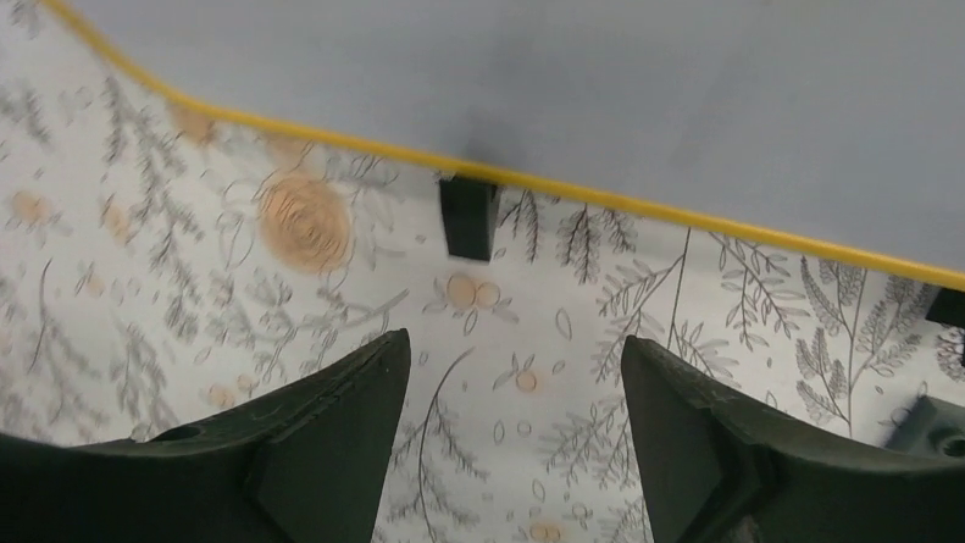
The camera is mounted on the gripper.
### distance from fingertips to the whiteboard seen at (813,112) in mm? Tell me briefly.
Distance is 107mm.

